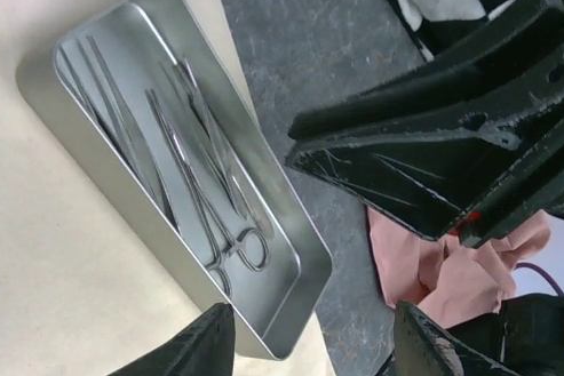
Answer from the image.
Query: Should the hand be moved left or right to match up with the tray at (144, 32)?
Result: left
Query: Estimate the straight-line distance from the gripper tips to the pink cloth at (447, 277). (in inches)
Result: 14.7 inches in a straight line.
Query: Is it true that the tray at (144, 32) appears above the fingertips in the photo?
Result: Yes.
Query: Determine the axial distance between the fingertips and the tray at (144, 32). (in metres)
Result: About 0.171 metres along the axis.
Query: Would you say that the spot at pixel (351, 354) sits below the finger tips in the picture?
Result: Yes.
